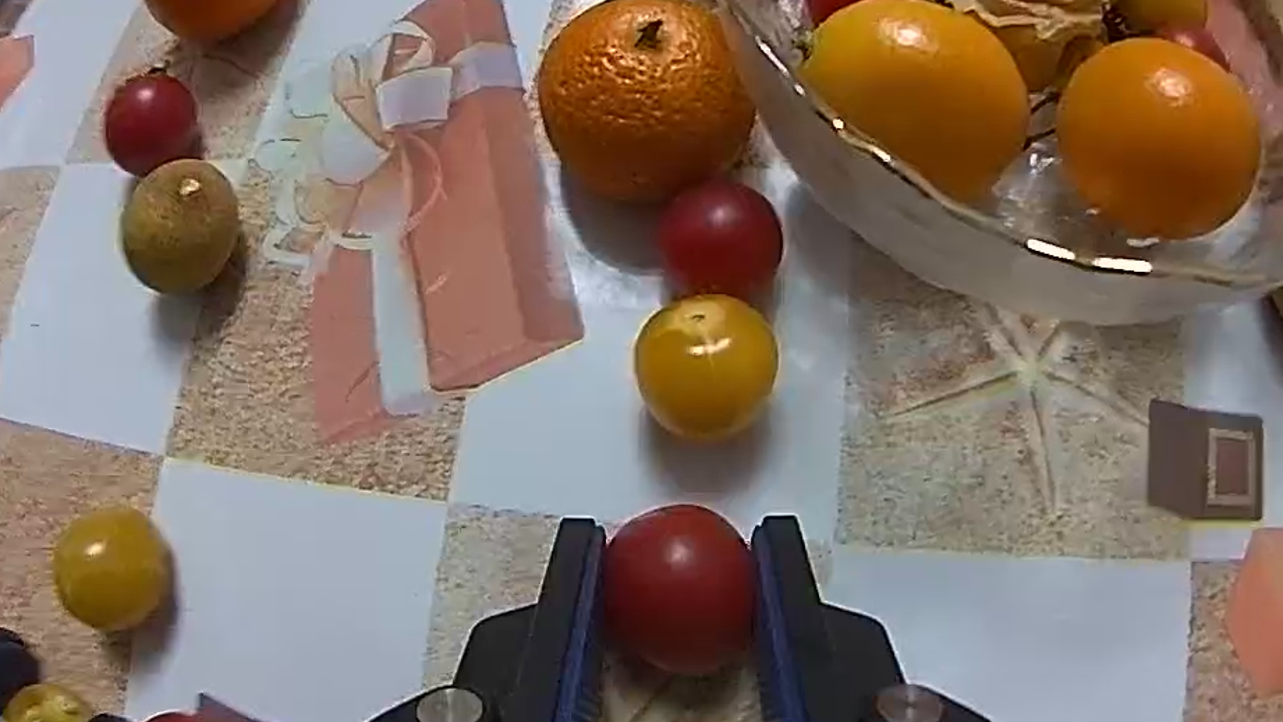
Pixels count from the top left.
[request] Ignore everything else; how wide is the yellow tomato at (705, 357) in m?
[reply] 0.02 m.
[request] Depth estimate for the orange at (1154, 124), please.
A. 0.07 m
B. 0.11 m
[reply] B. 0.11 m
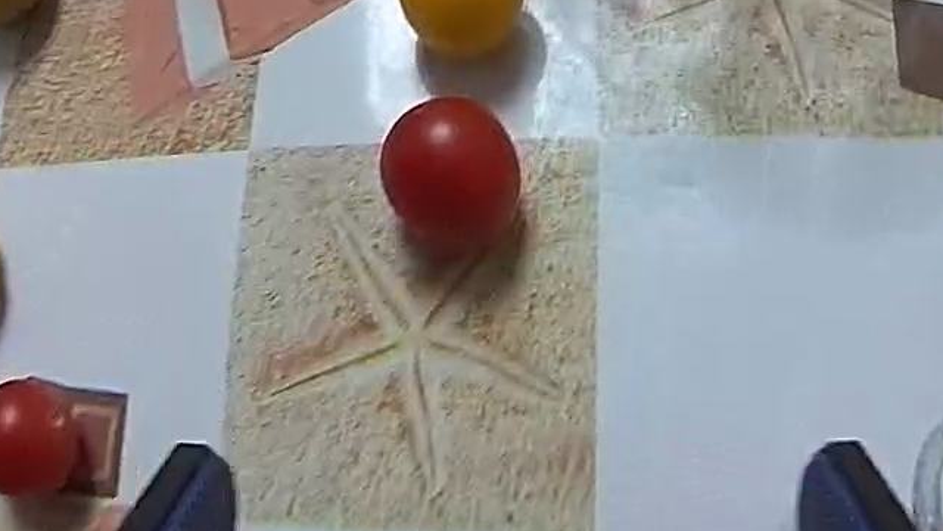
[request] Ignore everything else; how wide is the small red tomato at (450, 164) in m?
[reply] 0.02 m.
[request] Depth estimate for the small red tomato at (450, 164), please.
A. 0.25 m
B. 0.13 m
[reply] B. 0.13 m
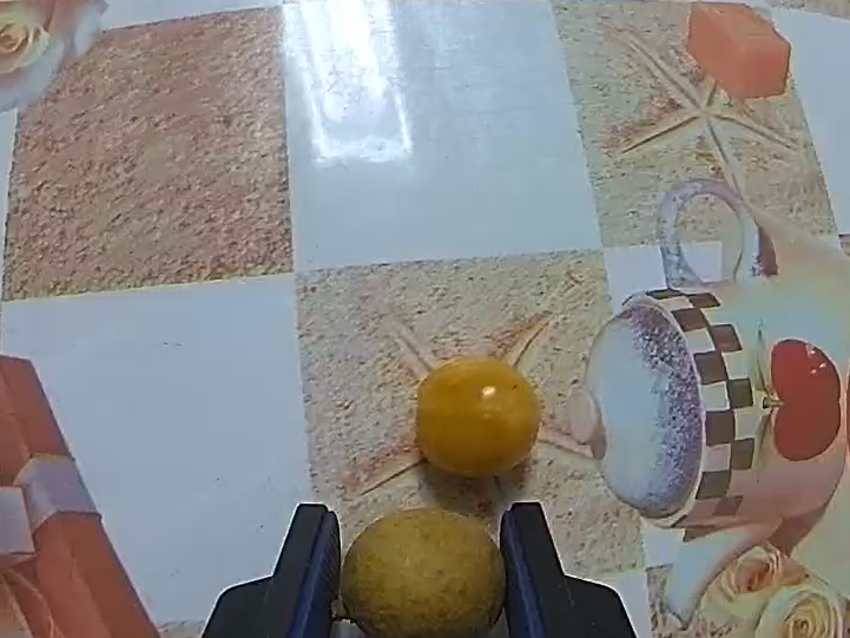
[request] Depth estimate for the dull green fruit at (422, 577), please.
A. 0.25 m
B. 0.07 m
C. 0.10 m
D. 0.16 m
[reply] C. 0.10 m
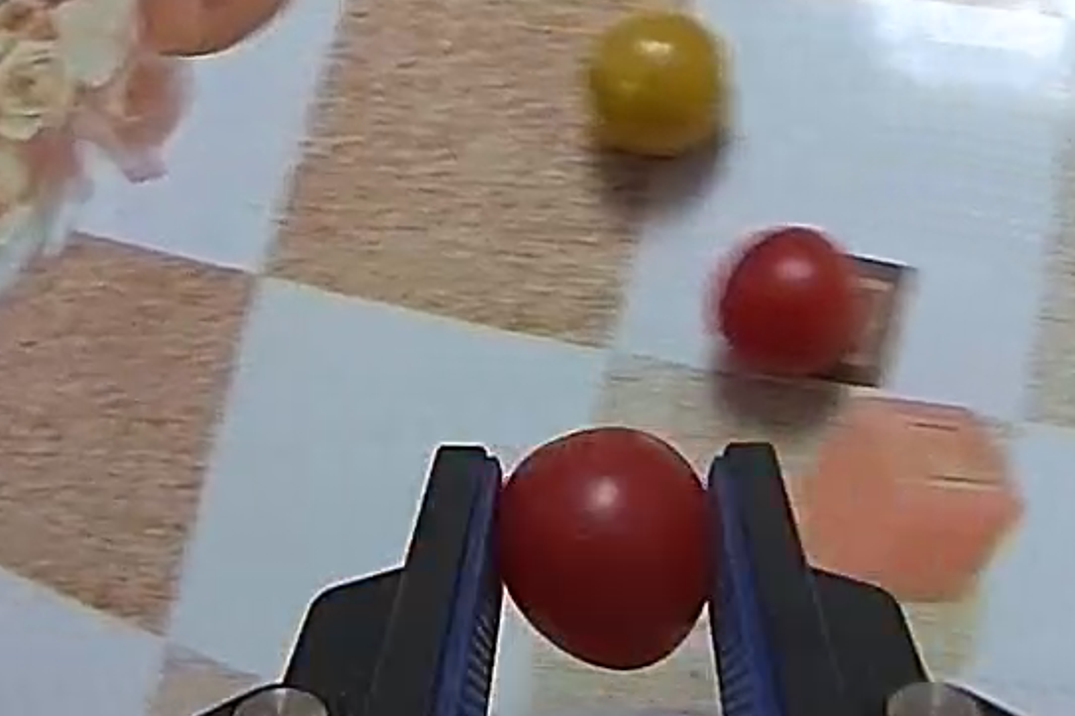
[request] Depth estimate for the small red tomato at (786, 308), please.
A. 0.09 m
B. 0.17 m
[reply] B. 0.17 m
